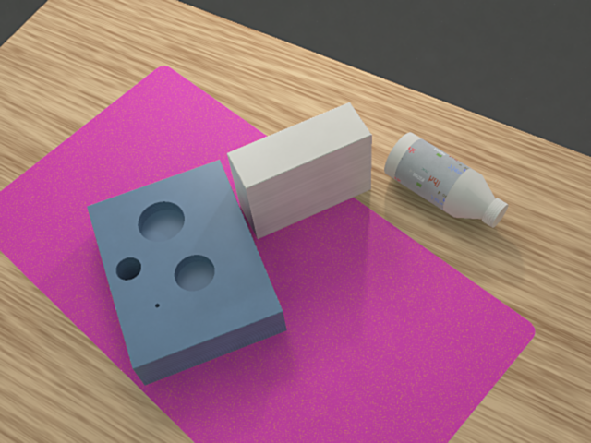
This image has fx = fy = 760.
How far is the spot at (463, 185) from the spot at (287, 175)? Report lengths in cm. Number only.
19.0
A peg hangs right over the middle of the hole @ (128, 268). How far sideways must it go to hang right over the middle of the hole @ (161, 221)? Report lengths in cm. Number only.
6.4
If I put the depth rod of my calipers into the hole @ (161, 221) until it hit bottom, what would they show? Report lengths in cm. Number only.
1.7
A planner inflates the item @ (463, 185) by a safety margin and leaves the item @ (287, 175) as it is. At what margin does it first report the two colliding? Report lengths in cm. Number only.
1.8
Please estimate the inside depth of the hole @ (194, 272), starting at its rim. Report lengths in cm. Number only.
1.4
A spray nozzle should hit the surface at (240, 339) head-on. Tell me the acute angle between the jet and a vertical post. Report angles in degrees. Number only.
90
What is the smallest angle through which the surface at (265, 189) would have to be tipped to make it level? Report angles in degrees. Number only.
90
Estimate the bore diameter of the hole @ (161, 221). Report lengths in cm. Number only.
5.2
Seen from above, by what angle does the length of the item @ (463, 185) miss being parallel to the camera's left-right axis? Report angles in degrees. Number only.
41
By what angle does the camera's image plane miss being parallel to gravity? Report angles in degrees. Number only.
58
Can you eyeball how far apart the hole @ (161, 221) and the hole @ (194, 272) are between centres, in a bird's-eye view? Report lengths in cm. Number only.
7.6
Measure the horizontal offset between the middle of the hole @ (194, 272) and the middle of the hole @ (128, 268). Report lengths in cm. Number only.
7.1
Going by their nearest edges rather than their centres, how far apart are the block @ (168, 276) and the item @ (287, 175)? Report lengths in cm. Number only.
0.5
